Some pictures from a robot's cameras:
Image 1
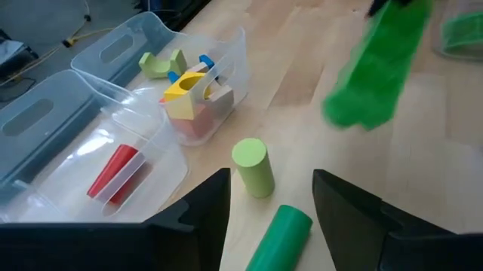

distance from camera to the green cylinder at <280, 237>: 7.3 in
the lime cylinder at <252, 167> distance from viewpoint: 7.6 in
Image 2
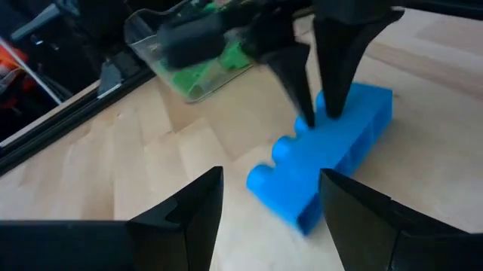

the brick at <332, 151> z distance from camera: 6.8 in
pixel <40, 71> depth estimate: 27.0 in
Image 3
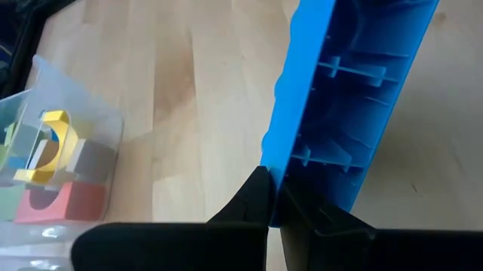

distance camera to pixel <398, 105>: 6.0 in
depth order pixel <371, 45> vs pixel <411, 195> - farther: pixel <411, 195>
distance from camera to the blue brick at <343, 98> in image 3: 3.8 in
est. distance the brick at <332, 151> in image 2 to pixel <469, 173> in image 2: 3.4 in
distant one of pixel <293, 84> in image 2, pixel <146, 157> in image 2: pixel <146, 157> in image 2
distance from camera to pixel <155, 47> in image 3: 11.0 in
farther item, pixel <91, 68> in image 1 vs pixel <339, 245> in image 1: pixel <91, 68> in image 1
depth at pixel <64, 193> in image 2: 13.2 in
